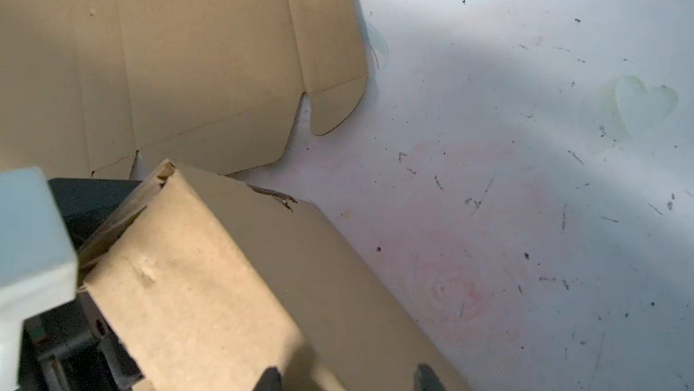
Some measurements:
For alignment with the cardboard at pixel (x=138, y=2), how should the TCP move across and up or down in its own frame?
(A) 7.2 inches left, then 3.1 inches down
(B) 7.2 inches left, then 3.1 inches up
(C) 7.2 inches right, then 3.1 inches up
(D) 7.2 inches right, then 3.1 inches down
B
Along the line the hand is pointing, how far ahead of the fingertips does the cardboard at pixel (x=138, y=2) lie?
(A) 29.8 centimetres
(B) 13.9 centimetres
A
